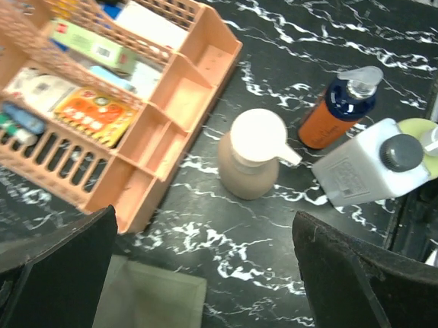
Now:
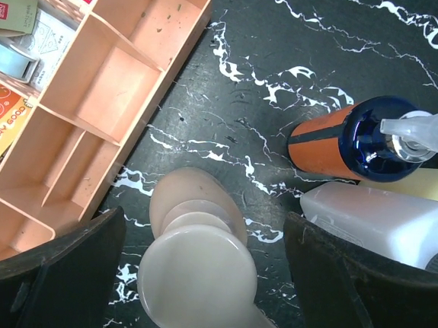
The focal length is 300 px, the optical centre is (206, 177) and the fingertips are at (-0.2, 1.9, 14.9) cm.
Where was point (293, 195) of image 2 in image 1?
[306, 166]
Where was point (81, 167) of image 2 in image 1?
[160, 153]
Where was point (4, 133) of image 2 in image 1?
[115, 130]
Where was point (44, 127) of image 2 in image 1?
[146, 119]
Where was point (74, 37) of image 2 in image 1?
[170, 65]
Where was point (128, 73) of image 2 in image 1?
[190, 92]
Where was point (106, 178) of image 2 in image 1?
[177, 159]
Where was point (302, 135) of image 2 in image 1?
[305, 118]
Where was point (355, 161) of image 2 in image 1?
[337, 111]
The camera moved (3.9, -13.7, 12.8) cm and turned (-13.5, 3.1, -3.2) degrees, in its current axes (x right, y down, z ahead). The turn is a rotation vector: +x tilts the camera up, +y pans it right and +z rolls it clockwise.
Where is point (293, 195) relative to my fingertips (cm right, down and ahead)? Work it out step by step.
Same point in image 1: (306, 166)
Lens distortion: small
With the camera's turn undone = (306, 166) rotated by (13.5, -3.1, 3.2) degrees = (294, 99)
Shift in y = 99 - 195 = -96 px
Pixels from centre = 99 - 177 = -78 px
Depth = (focal length × move down - pixels from centre × move ahead) / shift = (300 × (-13.7) - (-78) × 12.8) / (-96) = (-4110 - (-998.4)) / (-96) = -3111.6 / (-96) = 32.4 cm
Right of the camera = (x - centre x) × depth / focal length = (293 - 206) × 32.4 / 300 = 9.4 cm
Down from the camera = (y - centre y) × depth / focal length = (195 - 177) × 32.4 / 300 = 1.9 cm
From the fingertips = (right, down, depth) - fingertips = (9.4, 1.9, 32.4) - (-0.2, 1.9, 14.9) = (9.6, 0.0, 17.5) cm
If I closed now, would that point be between the fingertips? no
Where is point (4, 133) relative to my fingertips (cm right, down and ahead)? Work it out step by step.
Same point in image 1: (115, 130)
Lens distortion: small
With the camera's turn undone = (115, 130) rotated by (13.5, -3.1, 3.2) degrees = (95, 46)
Shift in x = 95 - 4 = 91 px
Pixels from centre = 95 - 206 = -111 px
Depth = (focal length × move right - pixels from centre × move ahead) / shift = (300 × 3.9 - (-111) × 12.8) / 91 = (1170 - (-1420.8)) / 91 = 2590.8 / 91 = 28.5 cm
Right of the camera ≈ -19.5 cm
Down from the camera ≈ -4.3 cm
From the fingertips = (right, down, depth) - fingertips = (-19.5, -4.3, 28.5) - (-0.2, 1.9, 14.9) = (-19.3, -6.2, 13.6) cm
If I closed now, would that point be between the fingertips? no
